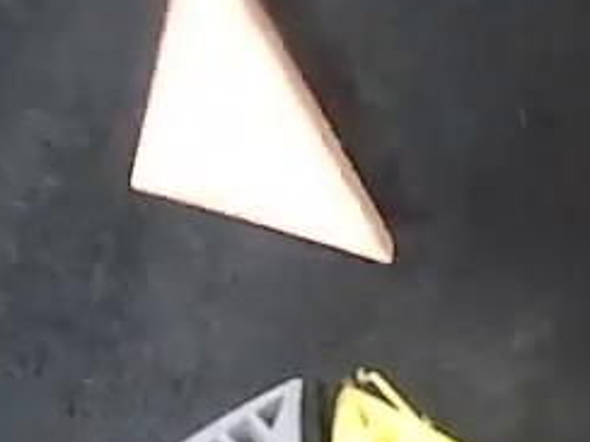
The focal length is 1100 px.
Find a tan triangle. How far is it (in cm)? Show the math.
Position in the image: (243, 121)
Edge pixels: (131, 175), (304, 79)
Span in pixels = √((304 − 131)² + (175 − 79)²) = 198 px
True span ≈ 2.7 cm
Distance from the camera = focal length × true span ÷ span in pixels = 1100 × 2.7 ÷ 198 = 15.0 cm
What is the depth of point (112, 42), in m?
0.139
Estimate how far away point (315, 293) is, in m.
0.154
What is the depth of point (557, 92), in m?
0.142
